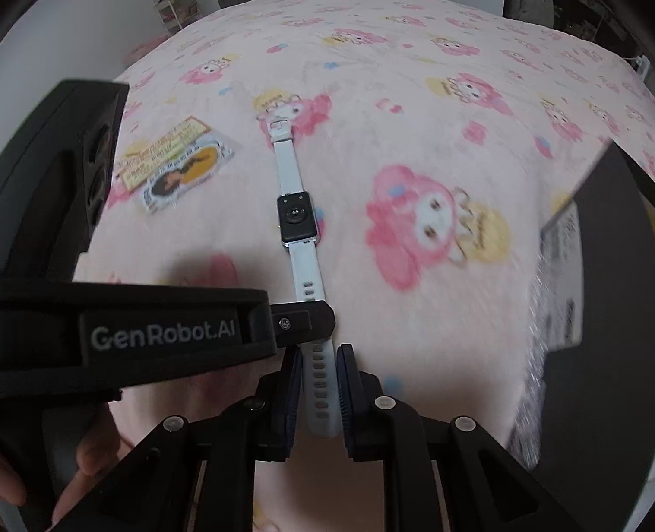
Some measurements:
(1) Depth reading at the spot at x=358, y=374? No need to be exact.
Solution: 96 mm
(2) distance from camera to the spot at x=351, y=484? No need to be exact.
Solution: 105 mm
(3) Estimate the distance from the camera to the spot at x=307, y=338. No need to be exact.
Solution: 113 mm
